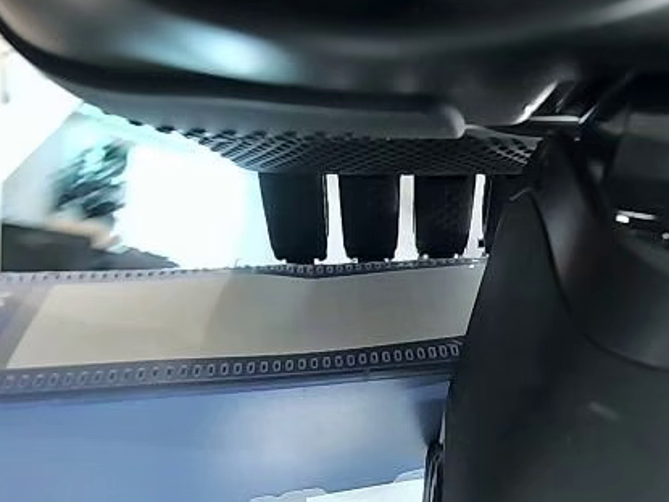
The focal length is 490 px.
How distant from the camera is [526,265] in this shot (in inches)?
2.34

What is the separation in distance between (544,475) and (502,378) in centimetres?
1.4

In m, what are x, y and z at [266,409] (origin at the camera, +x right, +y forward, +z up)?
(-0.013, 0.104, -0.033)

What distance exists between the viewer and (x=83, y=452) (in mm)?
114

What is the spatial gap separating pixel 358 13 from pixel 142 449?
103mm

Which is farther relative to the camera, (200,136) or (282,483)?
(282,483)

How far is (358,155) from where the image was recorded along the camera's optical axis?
0.319 ft

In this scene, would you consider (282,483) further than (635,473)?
Yes

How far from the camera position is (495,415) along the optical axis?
6.7 centimetres

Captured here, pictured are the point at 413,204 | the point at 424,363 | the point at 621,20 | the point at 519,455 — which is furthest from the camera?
the point at 413,204

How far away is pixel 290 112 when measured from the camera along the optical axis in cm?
6.3

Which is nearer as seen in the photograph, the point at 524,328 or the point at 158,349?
the point at 524,328

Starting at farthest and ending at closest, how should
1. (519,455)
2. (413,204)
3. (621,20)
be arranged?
(413,204)
(519,455)
(621,20)

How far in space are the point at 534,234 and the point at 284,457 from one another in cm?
7.8

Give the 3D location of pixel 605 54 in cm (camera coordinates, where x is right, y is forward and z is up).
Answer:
(2.7, 4.6, 2.0)

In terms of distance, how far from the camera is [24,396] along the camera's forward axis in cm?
10.7

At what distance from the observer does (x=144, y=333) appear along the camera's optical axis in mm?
116

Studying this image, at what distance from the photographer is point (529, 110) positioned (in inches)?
2.27

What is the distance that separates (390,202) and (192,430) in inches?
2.64

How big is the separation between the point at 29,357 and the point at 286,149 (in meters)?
0.07

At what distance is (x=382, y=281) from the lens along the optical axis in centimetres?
12.0

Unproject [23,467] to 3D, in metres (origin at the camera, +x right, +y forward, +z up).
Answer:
(-0.065, 0.116, -0.046)

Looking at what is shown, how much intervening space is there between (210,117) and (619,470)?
2.72 inches
